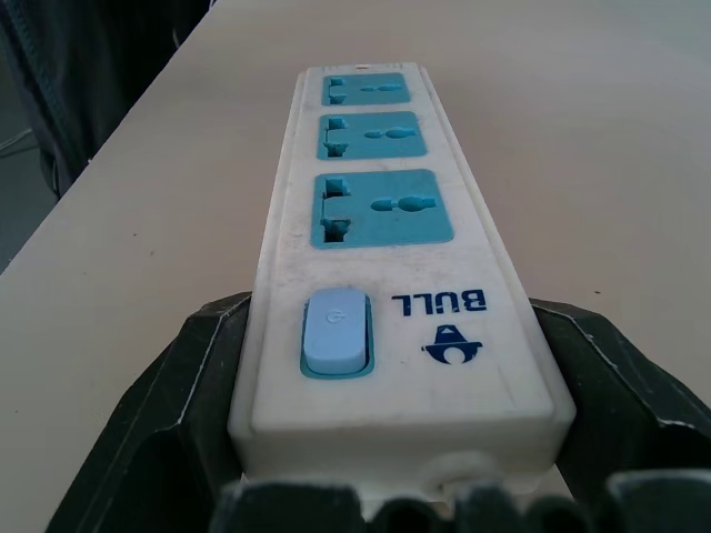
If I'm looking through this camera, how far away is the surface at x=436, y=247? No need to be exact.
Approximately 10 centimetres.

Give me the range from the camera to the surface at x=393, y=452. No need to be exact.
Approximately 7 centimetres.

Compute the norm of the vector from the surface at x=541, y=450 to the surface at x=436, y=247. No need to be exact.
Approximately 4 centimetres.

Calculate the distance from the surface at x=498, y=249 to the surface at x=562, y=310. No need to be exact.
Approximately 2 centimetres.

